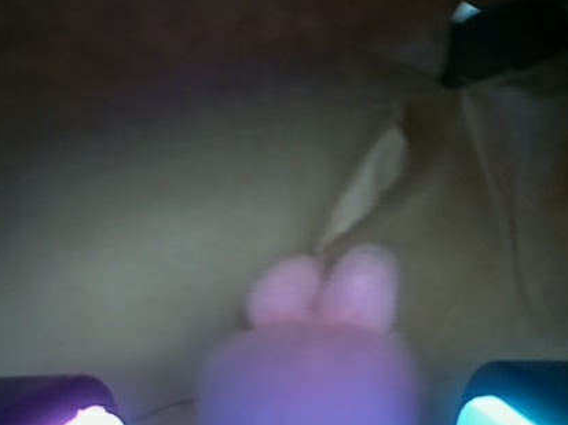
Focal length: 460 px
i need the depth for the point at (x=417, y=175)

11.4 cm.

Is the gap between the camera and the point at (x=43, y=366) smaller than 4 cm? True or false?

False.

Compute the depth of the point at (x=363, y=30) in camera coordinates.

10.6 cm.

Let me know the depth of the point at (x=454, y=310).

11.4 cm.

How far off is the point at (x=176, y=169) from whoever took this picture?

10.4 cm.

The point at (x=266, y=263) — depth?

10.6 cm.

How far is it from the point at (x=266, y=263) over to the point at (x=43, y=366)?

5.3 cm.

